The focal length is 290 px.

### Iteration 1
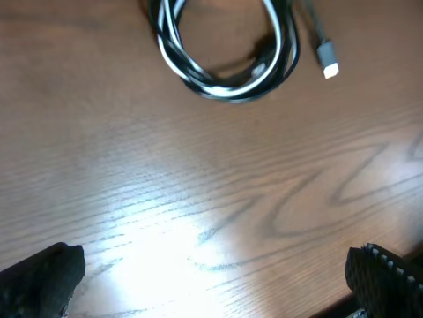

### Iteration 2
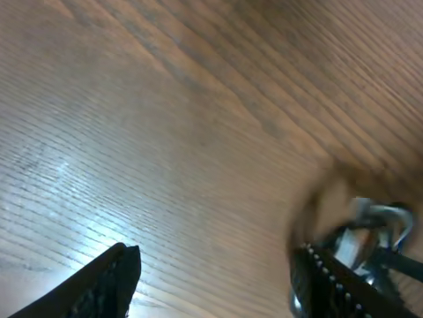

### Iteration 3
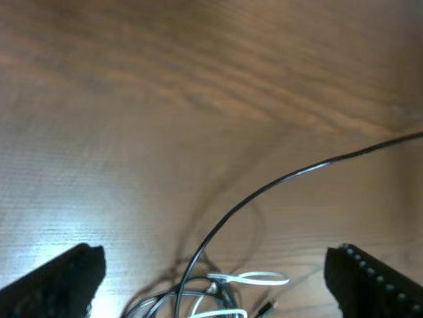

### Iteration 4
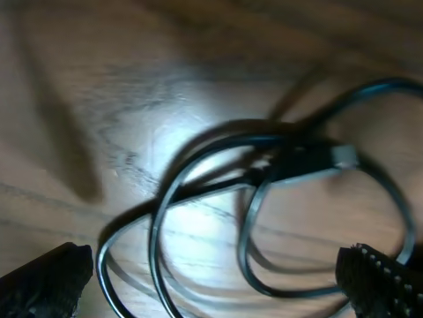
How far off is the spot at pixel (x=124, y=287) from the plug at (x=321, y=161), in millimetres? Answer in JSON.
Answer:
{"result_mm": 105}
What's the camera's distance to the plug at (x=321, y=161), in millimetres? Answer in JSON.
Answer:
{"result_mm": 95}
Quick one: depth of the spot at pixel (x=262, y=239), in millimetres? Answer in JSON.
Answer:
{"result_mm": 122}
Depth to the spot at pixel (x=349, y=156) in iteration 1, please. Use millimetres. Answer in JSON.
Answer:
{"result_mm": 340}
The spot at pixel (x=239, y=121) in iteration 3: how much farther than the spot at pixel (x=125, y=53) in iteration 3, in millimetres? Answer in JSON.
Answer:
{"result_mm": 59}
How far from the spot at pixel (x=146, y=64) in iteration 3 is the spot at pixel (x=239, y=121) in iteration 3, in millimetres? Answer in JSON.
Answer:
{"result_mm": 101}
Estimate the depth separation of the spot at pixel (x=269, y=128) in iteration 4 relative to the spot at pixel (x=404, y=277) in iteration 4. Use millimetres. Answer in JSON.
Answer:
{"result_mm": 23}
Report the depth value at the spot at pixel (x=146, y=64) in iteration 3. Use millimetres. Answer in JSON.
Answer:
{"result_mm": 229}
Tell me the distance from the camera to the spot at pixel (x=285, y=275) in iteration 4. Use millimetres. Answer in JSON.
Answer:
{"result_mm": 136}
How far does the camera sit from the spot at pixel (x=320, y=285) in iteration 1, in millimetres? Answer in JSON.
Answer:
{"result_mm": 366}
